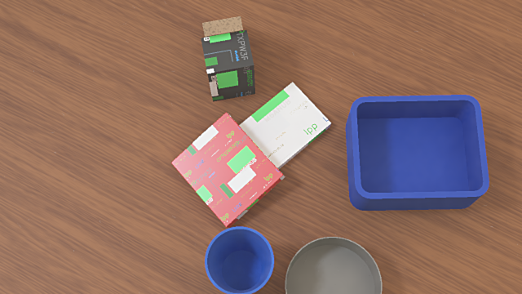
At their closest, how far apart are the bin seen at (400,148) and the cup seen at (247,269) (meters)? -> 0.106
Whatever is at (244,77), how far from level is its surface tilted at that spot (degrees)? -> 90
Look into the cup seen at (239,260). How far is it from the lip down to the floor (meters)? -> 0.064
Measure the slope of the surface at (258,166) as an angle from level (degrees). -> 13
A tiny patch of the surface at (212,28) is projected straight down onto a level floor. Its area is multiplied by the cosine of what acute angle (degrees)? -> 23
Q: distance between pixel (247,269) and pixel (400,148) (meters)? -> 0.214
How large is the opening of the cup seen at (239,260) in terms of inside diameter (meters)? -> 0.062
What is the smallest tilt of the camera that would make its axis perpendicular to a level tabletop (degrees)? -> 17
